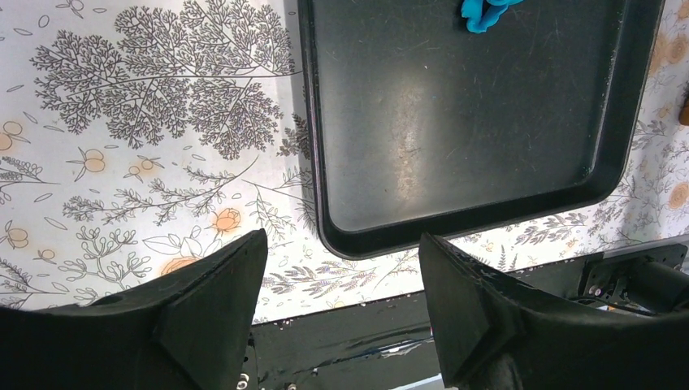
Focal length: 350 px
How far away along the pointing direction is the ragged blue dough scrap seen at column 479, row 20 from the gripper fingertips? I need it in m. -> 0.205 m
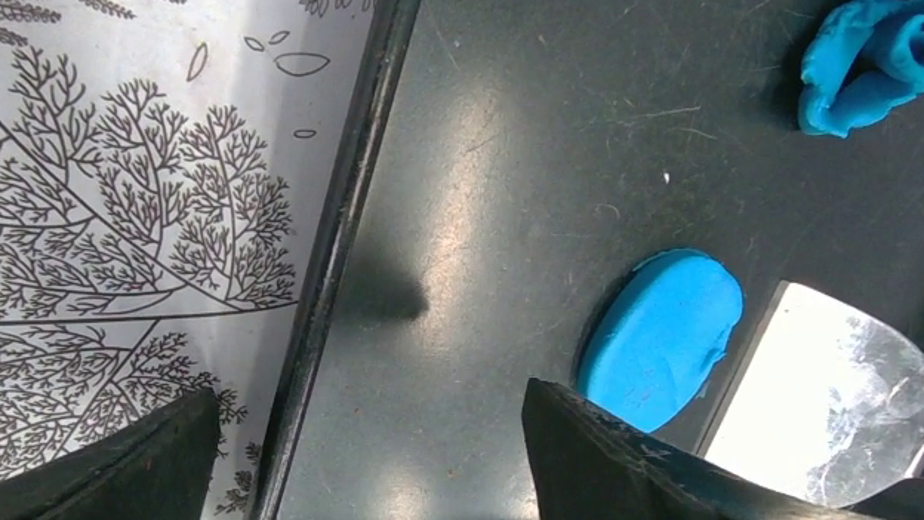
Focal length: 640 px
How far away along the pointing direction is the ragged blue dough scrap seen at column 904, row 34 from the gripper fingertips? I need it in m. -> 0.089 m
